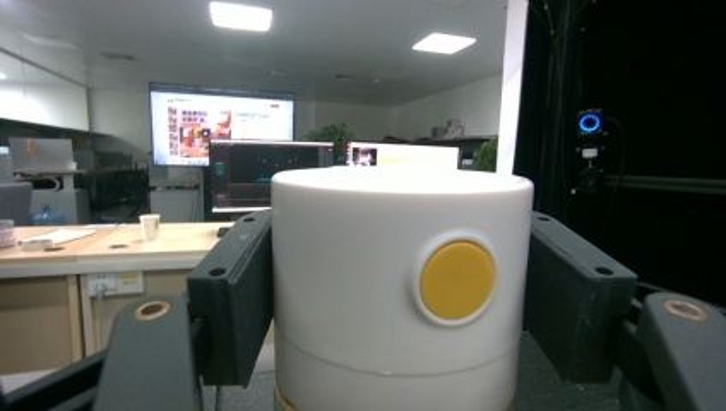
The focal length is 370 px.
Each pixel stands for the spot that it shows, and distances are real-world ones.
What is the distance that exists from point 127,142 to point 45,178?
5.595 ft

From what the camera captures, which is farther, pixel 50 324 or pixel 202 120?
pixel 202 120

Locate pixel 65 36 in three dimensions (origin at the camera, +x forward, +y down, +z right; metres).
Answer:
(3.568, -1.631, -2.854)

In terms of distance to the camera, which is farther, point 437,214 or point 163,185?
point 163,185

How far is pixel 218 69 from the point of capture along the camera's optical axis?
445.7cm

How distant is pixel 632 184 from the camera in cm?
104.6

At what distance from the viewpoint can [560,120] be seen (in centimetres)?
112.5

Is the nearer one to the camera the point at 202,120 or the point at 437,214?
the point at 437,214

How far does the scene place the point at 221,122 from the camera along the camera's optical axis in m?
3.63

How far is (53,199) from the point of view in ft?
10.73

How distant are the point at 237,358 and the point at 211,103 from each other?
391.9cm

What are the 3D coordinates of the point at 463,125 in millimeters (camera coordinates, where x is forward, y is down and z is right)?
(4996, -1068, 1380)

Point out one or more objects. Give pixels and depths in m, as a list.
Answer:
- white lid (368, 283): 0.064 m

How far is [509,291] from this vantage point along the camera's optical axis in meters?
0.07

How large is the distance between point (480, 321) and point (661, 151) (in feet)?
3.96

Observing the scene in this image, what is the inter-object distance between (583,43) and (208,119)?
10.798ft

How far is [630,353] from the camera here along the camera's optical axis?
6.4 centimetres

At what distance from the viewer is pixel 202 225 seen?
180.2 centimetres
